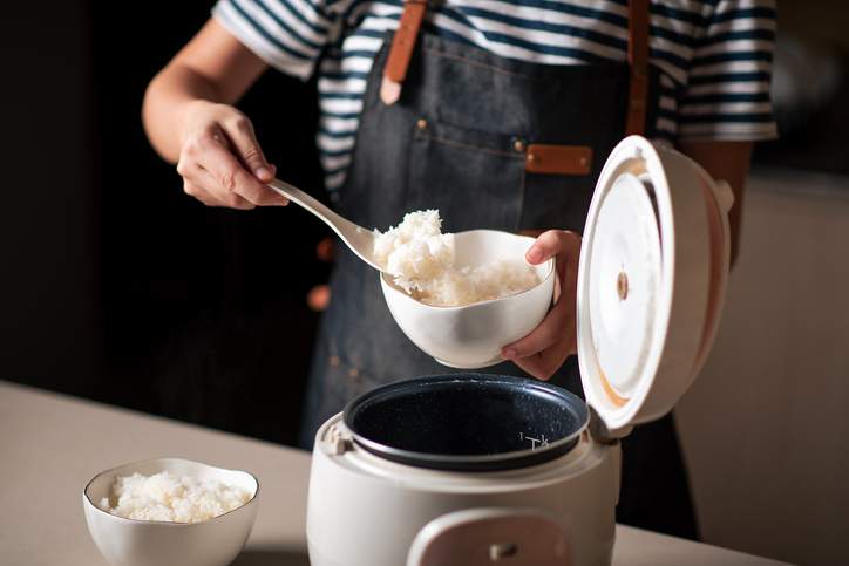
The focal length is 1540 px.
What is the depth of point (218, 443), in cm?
145.9
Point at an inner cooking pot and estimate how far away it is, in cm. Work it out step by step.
Position in the image: (467, 421)
Edges: (345, 421), (586, 421)
Span in the image = 586 − 345 = 241 px
True span ≈ 19.0 cm
Depth = focal length × true span / span in the image = 1540 × 19.0 / 241 = 121.4 cm
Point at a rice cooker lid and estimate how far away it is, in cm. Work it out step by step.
Position in the image: (650, 281)
Edges: (626, 431), (666, 148)
Span in the image = √((666 − 626)² + (431 − 148)²) = 286 px
True span ≈ 19.0 cm
Depth = focal length × true span / span in the image = 1540 × 19.0 / 286 = 102.3 cm
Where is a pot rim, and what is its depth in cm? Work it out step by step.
Position in the image: (469, 459)
Edges: (345, 424), (586, 427)
Span in the image = √((586 − 345)² + (427 − 424)²) = 241 px
True span ≈ 16.5 cm
Depth = focal length × true span / span in the image = 1540 × 16.5 / 241 = 105.4 cm
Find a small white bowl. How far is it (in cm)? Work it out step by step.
Position in the image: (477, 318)
Edges: (412, 340), (554, 264)
Span in the image = √((554 − 412)² + (340 − 264)²) = 161 px
True span ≈ 13.0 cm
Depth = focal length × true span / span in the image = 1540 × 13.0 / 161 = 124.3 cm
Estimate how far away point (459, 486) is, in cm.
103.4
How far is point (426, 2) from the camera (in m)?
1.577
